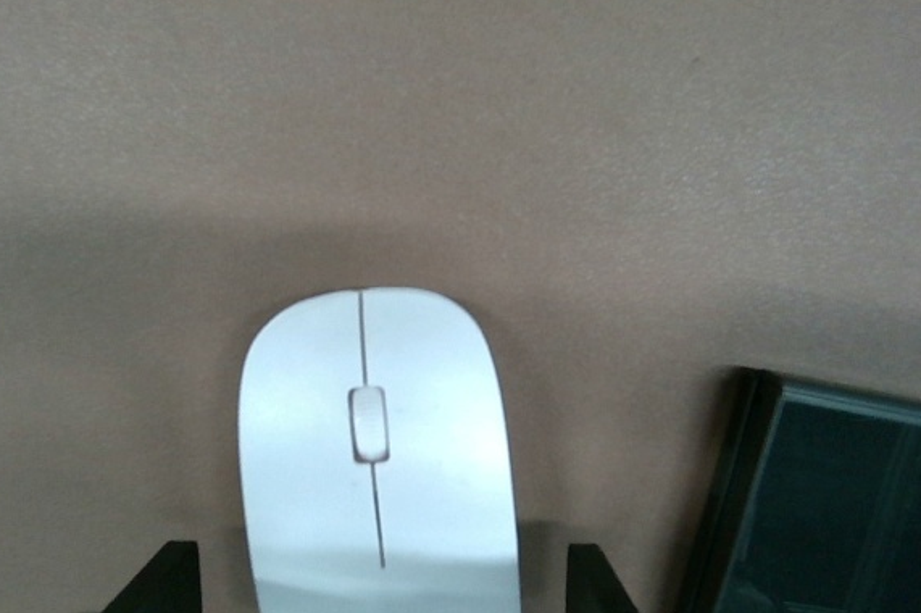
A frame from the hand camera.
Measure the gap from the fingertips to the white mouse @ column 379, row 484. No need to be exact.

5 cm

